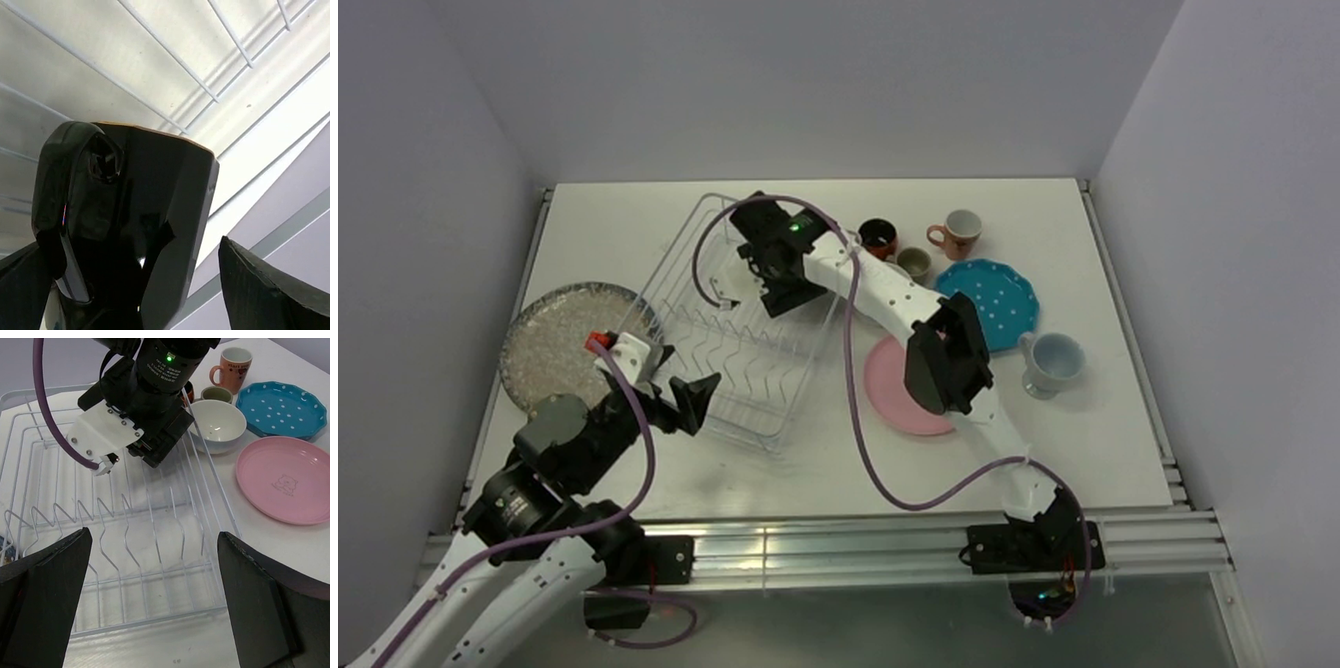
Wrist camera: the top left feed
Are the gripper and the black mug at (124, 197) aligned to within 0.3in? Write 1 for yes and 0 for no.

0

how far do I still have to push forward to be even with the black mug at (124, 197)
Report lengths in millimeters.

In the gripper's forward direction, the gap from the tips to the black mug at (124, 197) measures 13mm.

